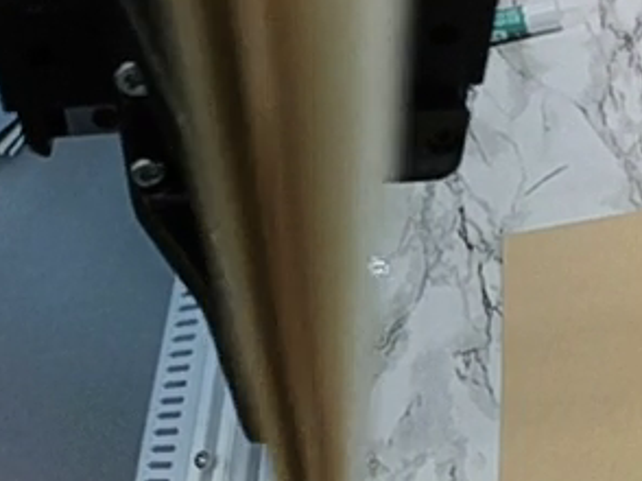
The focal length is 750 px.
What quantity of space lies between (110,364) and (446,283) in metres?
0.237

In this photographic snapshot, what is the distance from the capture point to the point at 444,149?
0.536 feet

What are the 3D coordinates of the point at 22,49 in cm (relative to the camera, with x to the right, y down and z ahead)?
(-5.7, -3.6, 13.4)

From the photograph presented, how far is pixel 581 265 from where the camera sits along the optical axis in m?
0.370

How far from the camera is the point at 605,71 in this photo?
16.71 inches

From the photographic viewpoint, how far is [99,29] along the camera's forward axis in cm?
13.0

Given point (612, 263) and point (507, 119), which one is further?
point (507, 119)

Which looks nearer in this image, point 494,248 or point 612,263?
point 612,263

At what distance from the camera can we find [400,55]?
15.5 centimetres

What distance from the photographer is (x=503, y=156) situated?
42.9cm

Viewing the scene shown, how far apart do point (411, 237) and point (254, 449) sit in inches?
5.86

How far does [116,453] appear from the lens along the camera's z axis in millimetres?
452

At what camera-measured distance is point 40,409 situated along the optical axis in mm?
506

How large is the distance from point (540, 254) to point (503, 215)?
3.5 centimetres

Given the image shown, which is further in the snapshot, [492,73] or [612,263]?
[492,73]

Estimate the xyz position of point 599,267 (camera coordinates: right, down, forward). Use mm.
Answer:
(140, 15, 364)

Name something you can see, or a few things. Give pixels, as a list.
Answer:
- letter (269, 95)

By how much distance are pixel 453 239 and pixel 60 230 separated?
348 millimetres
